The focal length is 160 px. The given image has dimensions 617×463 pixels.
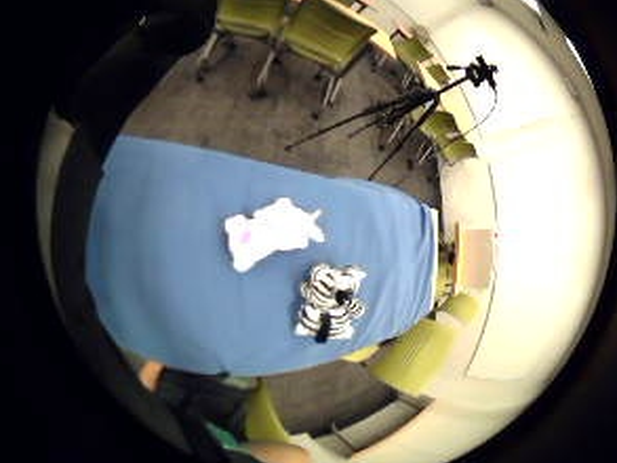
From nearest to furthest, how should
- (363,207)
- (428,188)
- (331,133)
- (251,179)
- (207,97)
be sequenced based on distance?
1. (251,179)
2. (363,207)
3. (207,97)
4. (331,133)
5. (428,188)

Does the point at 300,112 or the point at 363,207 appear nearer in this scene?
the point at 363,207

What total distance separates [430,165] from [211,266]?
284.3cm

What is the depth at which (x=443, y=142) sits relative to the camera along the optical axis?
1417 mm

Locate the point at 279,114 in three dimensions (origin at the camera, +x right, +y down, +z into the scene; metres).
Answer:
(-0.242, -0.877, 1.009)

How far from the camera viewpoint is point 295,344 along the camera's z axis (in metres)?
0.316

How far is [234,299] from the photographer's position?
10.54 inches

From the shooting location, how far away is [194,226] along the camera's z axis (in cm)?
23.8

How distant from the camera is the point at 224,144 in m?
0.872

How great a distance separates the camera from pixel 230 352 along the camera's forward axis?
257 millimetres

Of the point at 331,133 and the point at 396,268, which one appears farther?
the point at 331,133

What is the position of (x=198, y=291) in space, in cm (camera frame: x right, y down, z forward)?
(-19.4, 10.8, 24.0)

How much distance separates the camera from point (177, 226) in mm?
225

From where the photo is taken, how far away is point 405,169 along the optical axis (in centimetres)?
163.8

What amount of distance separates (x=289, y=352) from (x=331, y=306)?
170 millimetres

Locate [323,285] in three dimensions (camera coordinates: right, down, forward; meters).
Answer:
(0.025, 0.094, 0.270)

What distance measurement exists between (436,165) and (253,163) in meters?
2.967

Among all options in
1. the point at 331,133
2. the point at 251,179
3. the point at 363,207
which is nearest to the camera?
the point at 251,179

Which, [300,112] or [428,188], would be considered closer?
[300,112]

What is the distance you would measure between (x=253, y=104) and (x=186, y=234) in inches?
46.95

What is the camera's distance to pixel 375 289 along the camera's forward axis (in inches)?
16.14

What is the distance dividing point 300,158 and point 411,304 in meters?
1.099

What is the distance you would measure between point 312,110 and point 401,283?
1.394 meters
